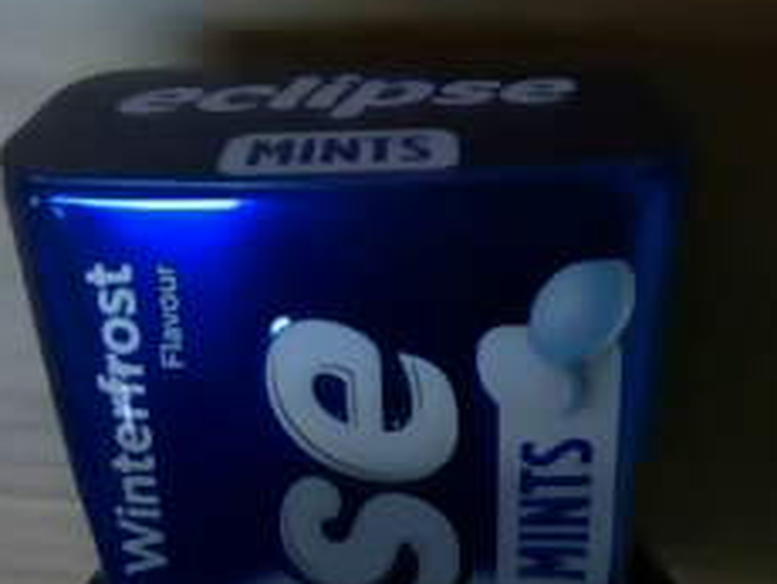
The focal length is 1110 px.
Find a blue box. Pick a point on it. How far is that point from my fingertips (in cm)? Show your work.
Where the fingertips would meet: at (415, 556), depth ≈ 9.9 cm
Blue box: at (346, 254), depth ≈ 6.0 cm
Forward = object depth − fingertip depth = 6.0 − 9.9 = -3.9 cm
Right of the fingertips ≈ -0.4 cm
Down from the fingertips ≈ -2.8 cm
Straight-line distance = √(forward² + right² + down²) = √((-3.9)² + (-0.4)² + (-2.8)²) = 4.8 cm
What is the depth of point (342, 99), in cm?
7.2
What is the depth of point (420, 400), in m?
0.06
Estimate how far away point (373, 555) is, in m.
0.07
